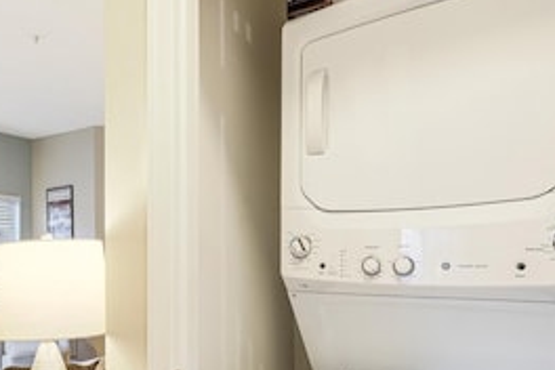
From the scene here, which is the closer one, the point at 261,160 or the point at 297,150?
the point at 297,150

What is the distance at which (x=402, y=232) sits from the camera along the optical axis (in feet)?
3.98

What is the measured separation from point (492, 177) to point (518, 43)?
0.85 feet

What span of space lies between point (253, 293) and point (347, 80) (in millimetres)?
671

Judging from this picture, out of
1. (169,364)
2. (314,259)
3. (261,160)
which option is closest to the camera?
(169,364)

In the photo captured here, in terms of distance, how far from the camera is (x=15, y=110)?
181 inches

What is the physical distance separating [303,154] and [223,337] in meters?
0.55

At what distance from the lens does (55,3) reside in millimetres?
2862

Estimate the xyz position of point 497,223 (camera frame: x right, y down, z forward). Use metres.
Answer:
(0.41, 0.09, 1.15)

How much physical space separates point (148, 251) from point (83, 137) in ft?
15.7

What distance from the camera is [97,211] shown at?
5.16m

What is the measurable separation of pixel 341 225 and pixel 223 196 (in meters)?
0.36

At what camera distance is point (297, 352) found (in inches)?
71.4

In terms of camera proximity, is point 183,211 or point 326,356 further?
point 326,356

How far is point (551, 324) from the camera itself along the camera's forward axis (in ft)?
3.96

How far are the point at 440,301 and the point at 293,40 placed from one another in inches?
28.7

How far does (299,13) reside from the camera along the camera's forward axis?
4.78ft

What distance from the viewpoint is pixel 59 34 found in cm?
324

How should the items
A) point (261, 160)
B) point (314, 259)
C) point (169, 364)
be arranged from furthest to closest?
1. point (261, 160)
2. point (314, 259)
3. point (169, 364)

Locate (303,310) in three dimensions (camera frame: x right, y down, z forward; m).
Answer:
(0.06, 0.34, 1.37)

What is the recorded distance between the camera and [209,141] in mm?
1394

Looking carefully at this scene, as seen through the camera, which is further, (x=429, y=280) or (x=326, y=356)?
(x=326, y=356)

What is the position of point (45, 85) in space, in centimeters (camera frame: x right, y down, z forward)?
(-200, -87, 406)
